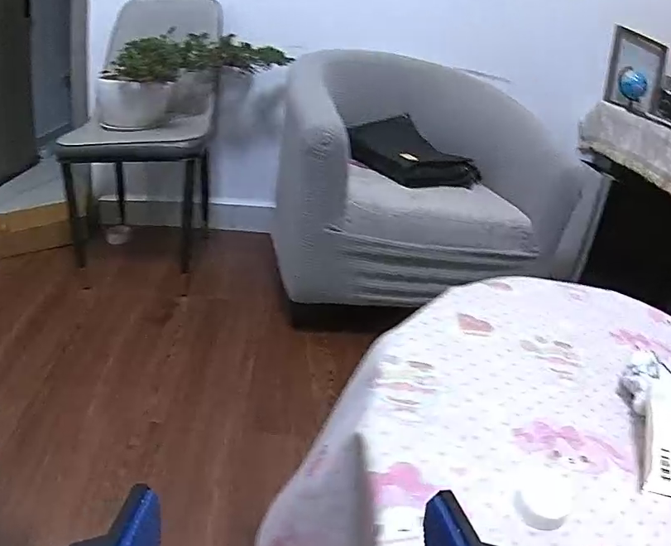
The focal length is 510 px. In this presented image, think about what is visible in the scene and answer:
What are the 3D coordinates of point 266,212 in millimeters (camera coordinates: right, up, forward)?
(-239, 215, 1768)

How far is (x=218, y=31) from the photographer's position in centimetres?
143.5

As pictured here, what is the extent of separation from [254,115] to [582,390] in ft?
4.919

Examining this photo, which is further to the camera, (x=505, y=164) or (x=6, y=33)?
(x=6, y=33)

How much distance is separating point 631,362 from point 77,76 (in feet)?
5.871

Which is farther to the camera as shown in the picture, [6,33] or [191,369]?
[6,33]

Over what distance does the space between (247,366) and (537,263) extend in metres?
0.762

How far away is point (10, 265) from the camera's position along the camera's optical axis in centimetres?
143.4

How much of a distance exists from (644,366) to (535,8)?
1.576 m

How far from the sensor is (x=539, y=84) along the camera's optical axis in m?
1.586

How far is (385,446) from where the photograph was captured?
0.259 metres

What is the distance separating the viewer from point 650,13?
1.427m

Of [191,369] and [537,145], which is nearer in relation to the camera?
[191,369]

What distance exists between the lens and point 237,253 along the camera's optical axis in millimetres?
1633

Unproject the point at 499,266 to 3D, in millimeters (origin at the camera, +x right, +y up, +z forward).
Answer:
(401, 26, 1207)

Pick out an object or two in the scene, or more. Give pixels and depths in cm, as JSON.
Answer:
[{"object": "lid", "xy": [543, 503], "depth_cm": 22.9}, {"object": "grey armchair", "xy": [419, 207], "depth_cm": 113.5}]

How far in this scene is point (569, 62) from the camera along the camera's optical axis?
1545 mm

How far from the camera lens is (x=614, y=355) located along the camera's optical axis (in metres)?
0.384
